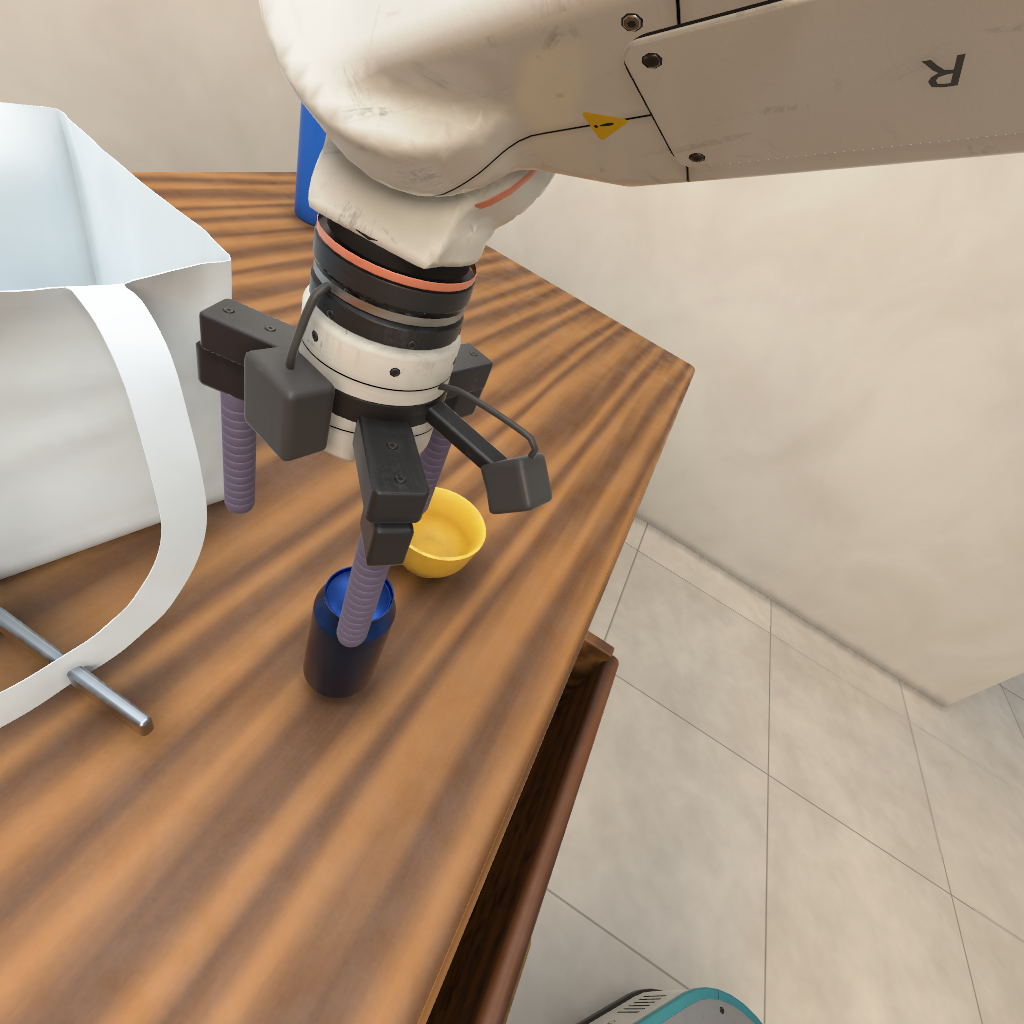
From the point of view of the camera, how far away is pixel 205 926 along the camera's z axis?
26.5cm

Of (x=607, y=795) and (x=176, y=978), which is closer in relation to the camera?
(x=176, y=978)

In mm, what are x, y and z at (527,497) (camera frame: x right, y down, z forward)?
(7, -6, 216)

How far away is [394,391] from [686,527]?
2.009 m

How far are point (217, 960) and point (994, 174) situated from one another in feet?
6.375

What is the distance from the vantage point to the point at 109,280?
1.454 feet

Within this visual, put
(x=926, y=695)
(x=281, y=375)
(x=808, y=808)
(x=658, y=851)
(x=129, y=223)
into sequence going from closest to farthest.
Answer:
(x=281, y=375) < (x=129, y=223) < (x=658, y=851) < (x=808, y=808) < (x=926, y=695)

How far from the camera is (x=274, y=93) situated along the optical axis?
1.245 metres

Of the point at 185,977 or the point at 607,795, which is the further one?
the point at 607,795

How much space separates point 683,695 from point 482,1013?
4.307 ft

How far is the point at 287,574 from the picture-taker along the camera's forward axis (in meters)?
0.423

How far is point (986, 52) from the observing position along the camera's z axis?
3.29 inches

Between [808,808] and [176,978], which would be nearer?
[176,978]

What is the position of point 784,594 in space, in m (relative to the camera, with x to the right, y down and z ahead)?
(1.127, 0.341, 2.031)

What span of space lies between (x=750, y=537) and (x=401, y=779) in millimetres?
1915

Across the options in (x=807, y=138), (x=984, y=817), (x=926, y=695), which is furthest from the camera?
(x=926, y=695)

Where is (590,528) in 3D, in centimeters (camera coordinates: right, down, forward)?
(9.8, 2.1, 61.6)

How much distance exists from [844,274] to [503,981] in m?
1.758

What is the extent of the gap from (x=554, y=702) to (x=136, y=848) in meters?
0.297

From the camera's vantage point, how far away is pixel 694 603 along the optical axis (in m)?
1.877

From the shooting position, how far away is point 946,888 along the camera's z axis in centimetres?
142.8

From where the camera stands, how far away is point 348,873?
0.302 meters

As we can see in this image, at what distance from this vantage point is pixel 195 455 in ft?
0.957
